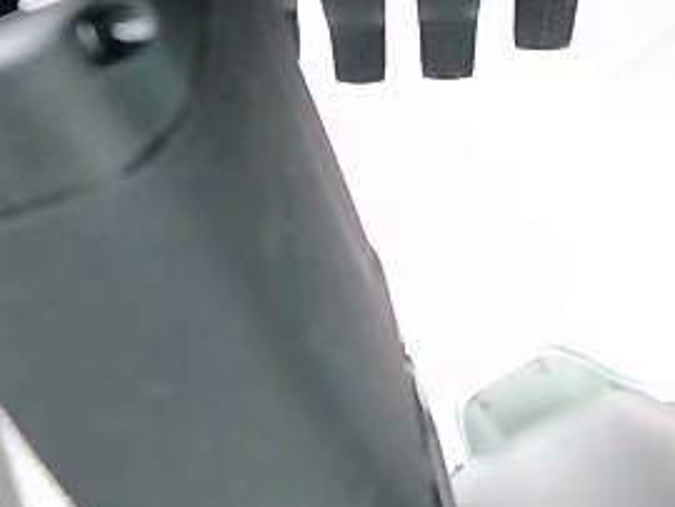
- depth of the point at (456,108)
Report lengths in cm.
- Approximately 52.0cm
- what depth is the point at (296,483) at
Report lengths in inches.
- Approximately 2.9in
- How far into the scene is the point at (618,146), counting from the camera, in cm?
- Approximately 46.9cm
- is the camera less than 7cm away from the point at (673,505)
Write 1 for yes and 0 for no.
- 0
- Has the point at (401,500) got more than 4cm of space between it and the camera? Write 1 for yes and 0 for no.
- 1
